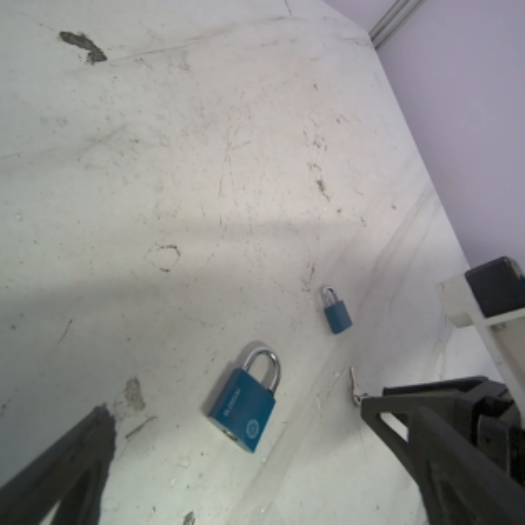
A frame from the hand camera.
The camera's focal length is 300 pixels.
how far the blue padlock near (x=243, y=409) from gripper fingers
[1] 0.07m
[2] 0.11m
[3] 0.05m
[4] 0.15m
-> [2] 0.11m
